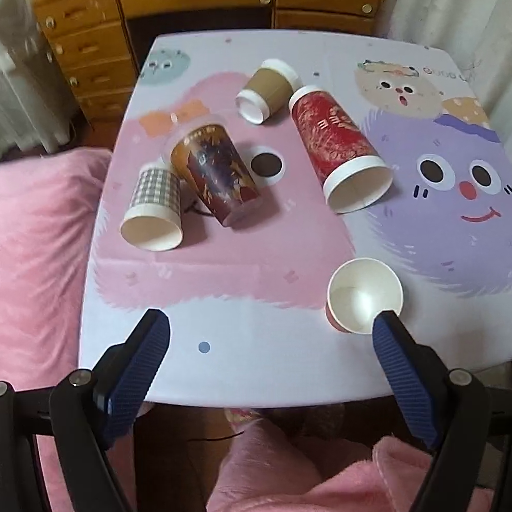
table (x, y): (260, 362)
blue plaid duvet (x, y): Not in the image.
wooden desk (x, y): (204, 0)
pixel of the small red paper cup: (363, 293)
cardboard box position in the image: No cardboard box visible.
